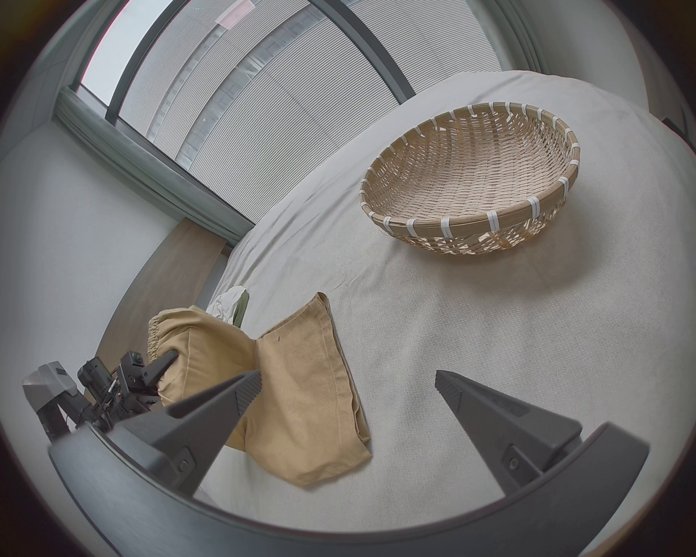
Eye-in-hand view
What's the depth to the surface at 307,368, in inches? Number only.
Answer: 10.3
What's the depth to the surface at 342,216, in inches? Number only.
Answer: 16.8
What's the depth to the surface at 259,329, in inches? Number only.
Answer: 16.8
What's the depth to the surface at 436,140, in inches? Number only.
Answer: 10.4
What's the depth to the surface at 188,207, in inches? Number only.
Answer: 40.6
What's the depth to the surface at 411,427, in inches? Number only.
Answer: 5.5
